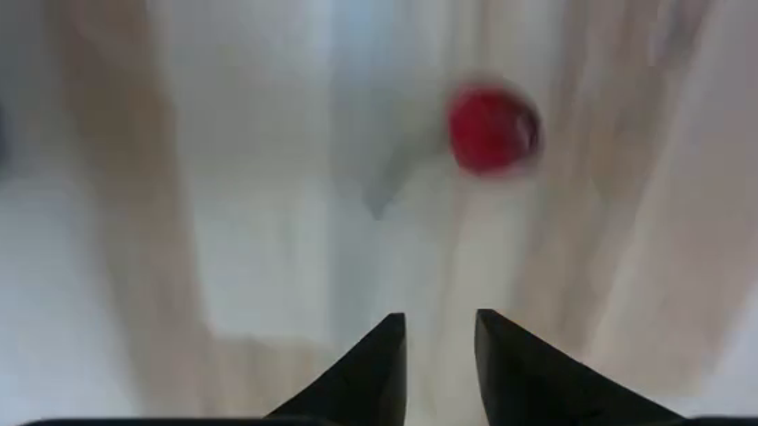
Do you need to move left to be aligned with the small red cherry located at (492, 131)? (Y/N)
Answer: N
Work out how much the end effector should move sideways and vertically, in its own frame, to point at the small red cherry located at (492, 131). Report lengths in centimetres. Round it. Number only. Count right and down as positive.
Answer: [2, -4]
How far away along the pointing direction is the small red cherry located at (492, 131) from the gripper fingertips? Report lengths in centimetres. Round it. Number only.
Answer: 3
